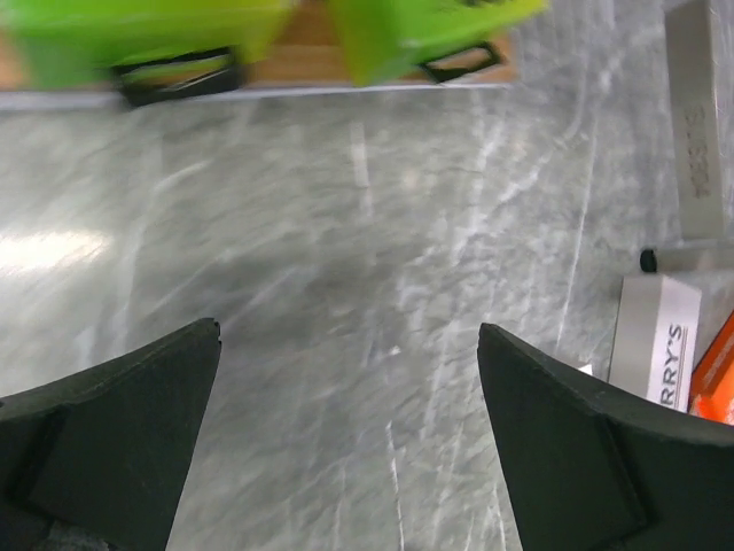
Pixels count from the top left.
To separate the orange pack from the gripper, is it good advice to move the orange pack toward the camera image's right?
Yes
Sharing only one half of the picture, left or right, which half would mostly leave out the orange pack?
Left
